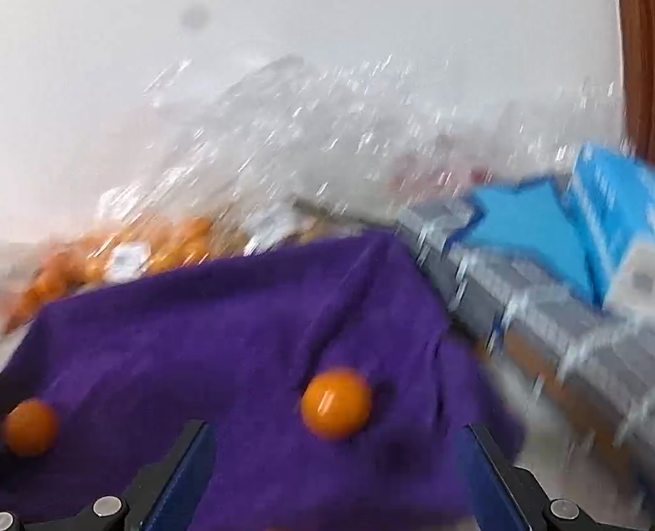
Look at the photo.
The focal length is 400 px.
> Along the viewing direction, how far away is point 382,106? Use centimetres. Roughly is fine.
39
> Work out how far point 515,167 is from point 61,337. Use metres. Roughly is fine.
0.48
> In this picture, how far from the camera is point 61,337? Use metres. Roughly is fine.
0.30
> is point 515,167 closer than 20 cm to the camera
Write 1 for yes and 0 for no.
0
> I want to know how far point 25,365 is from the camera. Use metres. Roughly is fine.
0.26
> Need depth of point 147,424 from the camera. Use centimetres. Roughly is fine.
22
